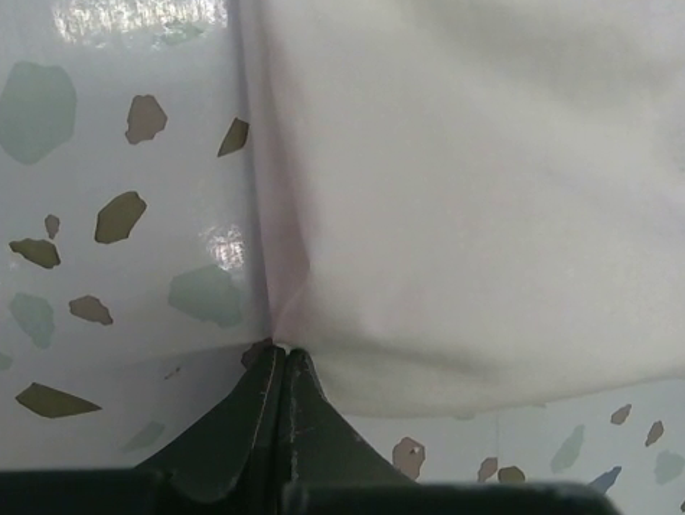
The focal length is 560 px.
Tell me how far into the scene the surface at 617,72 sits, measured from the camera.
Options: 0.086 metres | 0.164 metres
0.164 metres
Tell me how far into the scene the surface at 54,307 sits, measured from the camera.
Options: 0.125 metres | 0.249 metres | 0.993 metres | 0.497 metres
0.125 metres
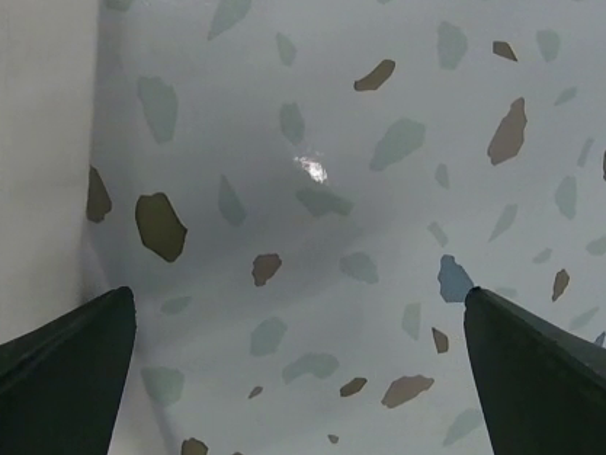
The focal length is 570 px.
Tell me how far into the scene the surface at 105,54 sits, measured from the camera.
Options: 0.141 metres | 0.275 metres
0.141 metres
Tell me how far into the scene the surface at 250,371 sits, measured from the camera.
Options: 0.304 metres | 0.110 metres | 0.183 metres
0.183 metres
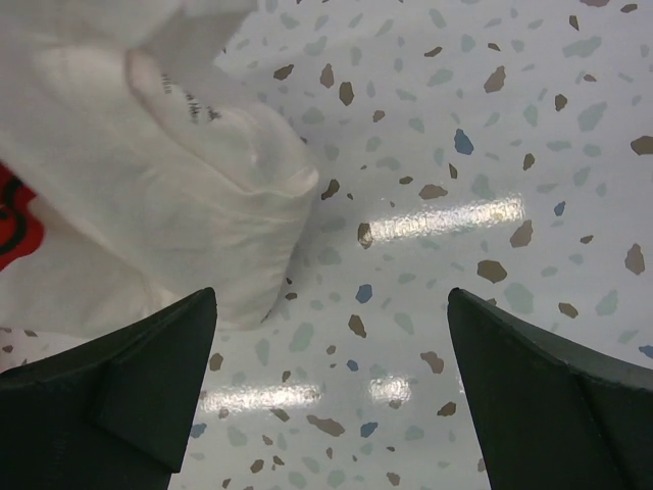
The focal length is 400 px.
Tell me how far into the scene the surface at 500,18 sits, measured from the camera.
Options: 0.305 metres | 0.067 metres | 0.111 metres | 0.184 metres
0.305 metres
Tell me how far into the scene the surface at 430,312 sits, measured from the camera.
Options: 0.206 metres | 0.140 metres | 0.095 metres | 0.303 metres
0.303 metres
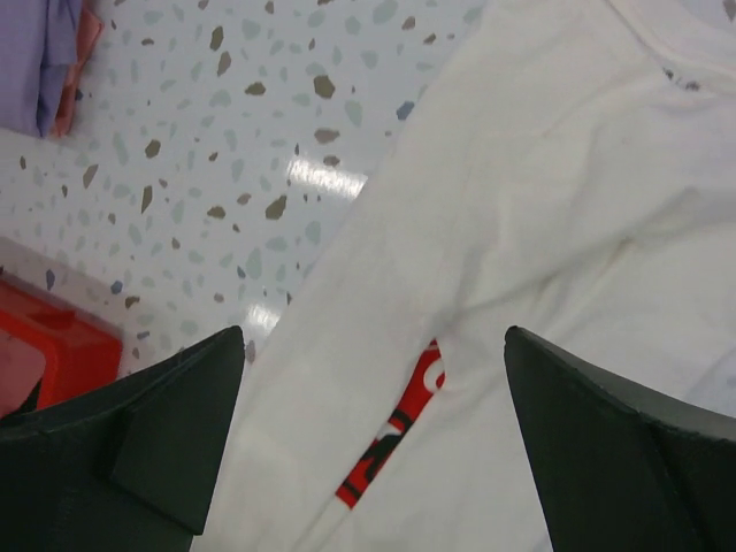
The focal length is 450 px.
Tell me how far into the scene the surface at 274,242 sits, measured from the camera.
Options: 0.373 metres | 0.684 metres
0.373 metres
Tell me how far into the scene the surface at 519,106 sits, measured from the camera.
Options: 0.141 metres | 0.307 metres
0.307 metres
